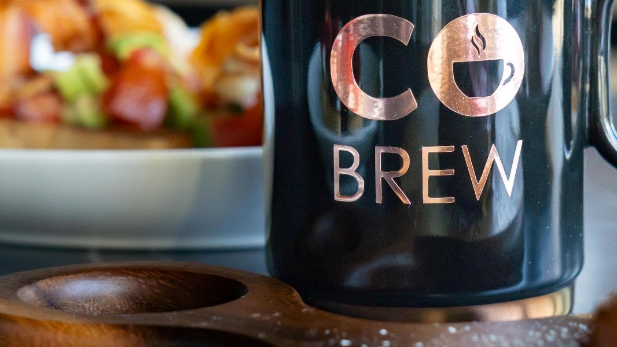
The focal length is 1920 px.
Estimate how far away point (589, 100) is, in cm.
51.3
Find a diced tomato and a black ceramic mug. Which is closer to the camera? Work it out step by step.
Diced tomato: at (139, 92), depth ≈ 65.4 cm
Black ceramic mug: at (447, 95), depth ≈ 46.8 cm
Depths: 46.8 < 65.4
Answer: black ceramic mug
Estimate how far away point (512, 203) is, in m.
0.48
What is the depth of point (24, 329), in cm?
45.8
